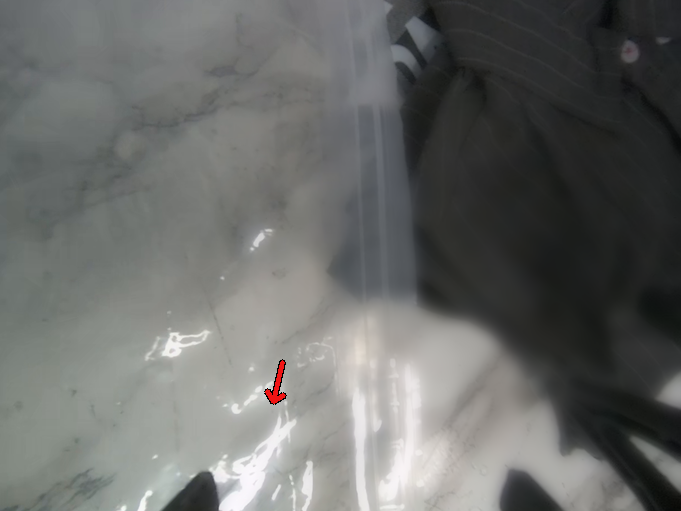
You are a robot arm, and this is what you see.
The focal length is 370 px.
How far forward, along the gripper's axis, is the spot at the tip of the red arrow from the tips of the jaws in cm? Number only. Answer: 7
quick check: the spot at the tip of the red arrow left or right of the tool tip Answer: left
